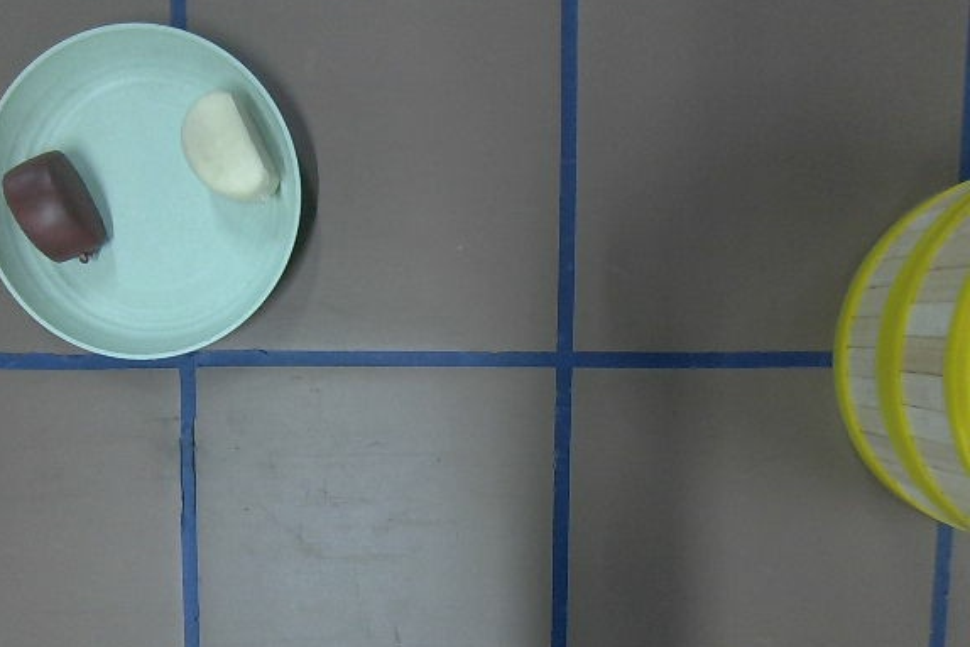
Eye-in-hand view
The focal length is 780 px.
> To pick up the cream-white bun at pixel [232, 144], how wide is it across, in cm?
4.4 centimeters
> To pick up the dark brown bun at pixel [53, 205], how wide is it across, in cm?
4.5 centimeters
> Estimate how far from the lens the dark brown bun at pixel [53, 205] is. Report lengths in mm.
456 millimeters
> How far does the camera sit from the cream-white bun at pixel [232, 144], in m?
0.449 meters
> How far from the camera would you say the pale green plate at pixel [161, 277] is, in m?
0.496 meters
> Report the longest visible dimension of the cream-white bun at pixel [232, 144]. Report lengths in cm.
6.5 centimeters
